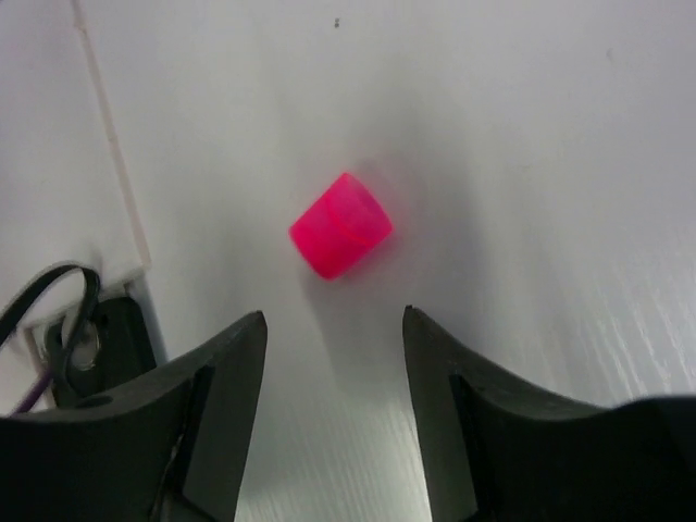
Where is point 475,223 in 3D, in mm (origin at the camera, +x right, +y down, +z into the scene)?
(41, -13, 139)

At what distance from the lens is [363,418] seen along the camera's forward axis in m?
0.162

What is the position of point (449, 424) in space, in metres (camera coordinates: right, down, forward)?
(0.019, 0.031, 0.084)

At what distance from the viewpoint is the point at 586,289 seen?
0.412ft

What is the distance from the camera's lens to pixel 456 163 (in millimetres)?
141

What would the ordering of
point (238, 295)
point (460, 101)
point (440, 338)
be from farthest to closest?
point (238, 295)
point (460, 101)
point (440, 338)

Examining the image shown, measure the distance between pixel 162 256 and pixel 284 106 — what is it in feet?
0.310

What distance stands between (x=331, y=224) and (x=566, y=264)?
0.075 meters

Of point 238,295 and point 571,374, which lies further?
point 238,295

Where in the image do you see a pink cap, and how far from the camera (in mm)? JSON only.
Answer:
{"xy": [339, 226], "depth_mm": 145}

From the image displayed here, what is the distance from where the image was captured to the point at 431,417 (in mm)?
102

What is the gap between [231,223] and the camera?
0.610 ft

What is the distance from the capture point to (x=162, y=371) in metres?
0.092

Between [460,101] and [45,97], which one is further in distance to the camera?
[45,97]

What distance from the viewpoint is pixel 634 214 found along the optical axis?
11.9 cm

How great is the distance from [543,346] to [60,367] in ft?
0.772

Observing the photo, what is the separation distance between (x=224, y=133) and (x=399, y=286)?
0.101 meters

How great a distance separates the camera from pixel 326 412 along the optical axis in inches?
6.66
